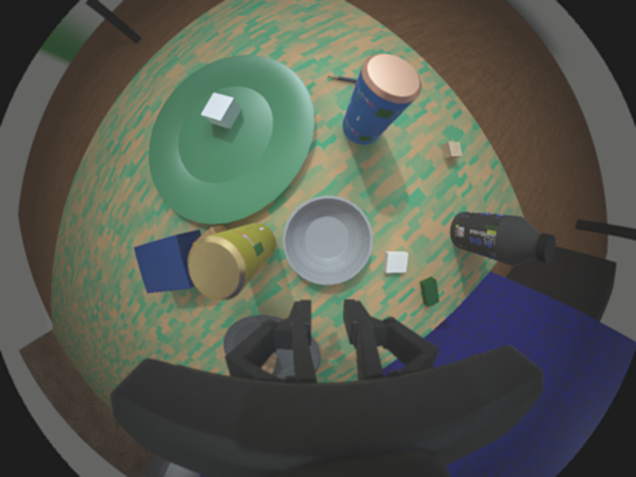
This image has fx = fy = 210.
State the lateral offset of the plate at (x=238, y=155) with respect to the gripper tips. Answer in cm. left: 11.0 cm
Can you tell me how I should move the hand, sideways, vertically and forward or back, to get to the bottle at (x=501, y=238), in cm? right: 20.0 cm / up: 4.3 cm / forward: 3.7 cm
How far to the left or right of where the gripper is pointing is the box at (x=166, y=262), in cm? left: 19.6 cm
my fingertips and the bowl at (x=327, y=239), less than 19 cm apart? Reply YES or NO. YES
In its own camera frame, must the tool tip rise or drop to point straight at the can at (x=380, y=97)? up
